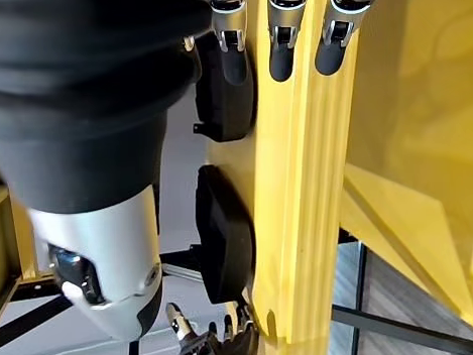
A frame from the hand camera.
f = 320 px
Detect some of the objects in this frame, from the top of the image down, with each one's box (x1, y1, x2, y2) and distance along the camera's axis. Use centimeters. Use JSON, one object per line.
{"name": "black plastic part", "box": [315, 39, 346, 76], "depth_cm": 15.0}
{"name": "black plastic part", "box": [269, 43, 294, 82], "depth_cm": 15.8}
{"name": "black plastic part", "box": [137, 281, 162, 337], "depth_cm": 9.7}

